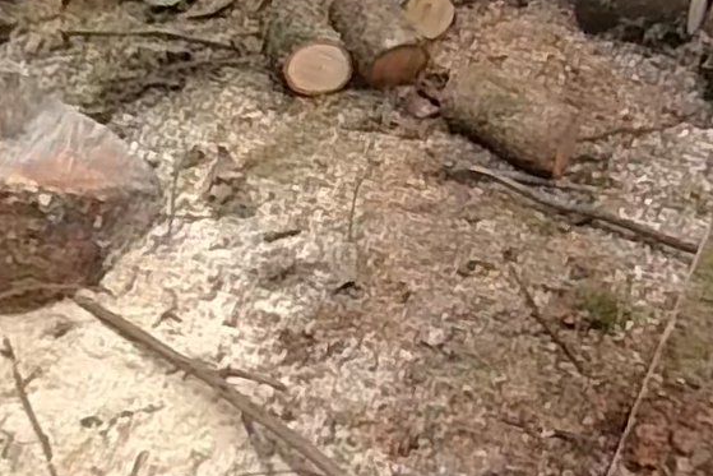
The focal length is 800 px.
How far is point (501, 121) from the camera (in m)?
1.23
